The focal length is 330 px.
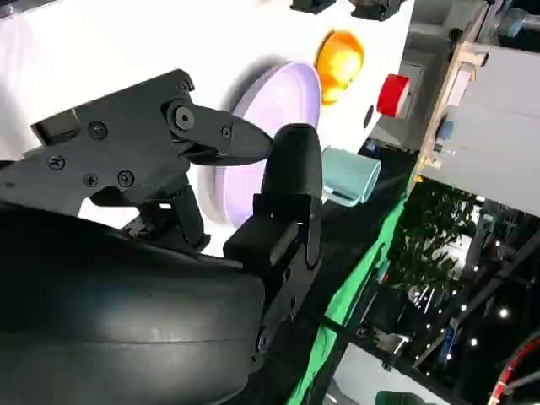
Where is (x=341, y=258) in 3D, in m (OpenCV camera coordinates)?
(0.207, 0.155, 0.965)

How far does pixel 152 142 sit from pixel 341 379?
1.62 meters

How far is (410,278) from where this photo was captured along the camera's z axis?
13.689ft

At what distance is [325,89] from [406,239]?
399.7cm

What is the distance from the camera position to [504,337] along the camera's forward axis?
4.29 m

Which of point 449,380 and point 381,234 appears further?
point 449,380

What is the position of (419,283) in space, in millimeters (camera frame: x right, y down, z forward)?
(1905, 990, 4196)

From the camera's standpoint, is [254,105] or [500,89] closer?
[254,105]

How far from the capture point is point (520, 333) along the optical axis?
4.22 metres

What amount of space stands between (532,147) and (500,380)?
143.00 inches

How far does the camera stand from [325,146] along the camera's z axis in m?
0.59

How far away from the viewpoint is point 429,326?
14.338 feet

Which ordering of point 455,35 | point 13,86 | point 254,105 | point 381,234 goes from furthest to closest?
1. point 455,35
2. point 381,234
3. point 254,105
4. point 13,86

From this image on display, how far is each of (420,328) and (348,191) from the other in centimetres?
440.0

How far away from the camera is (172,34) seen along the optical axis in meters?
0.22

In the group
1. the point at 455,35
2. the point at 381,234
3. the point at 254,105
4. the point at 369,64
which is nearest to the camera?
the point at 254,105

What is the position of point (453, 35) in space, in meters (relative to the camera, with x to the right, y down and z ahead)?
(1.043, -0.969, 1.863)

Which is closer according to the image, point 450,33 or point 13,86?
point 13,86

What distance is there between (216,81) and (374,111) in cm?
61.8

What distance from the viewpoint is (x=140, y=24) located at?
0.20m

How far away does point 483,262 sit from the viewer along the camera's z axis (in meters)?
4.53

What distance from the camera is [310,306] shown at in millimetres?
885

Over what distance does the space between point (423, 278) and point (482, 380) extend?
161.8cm
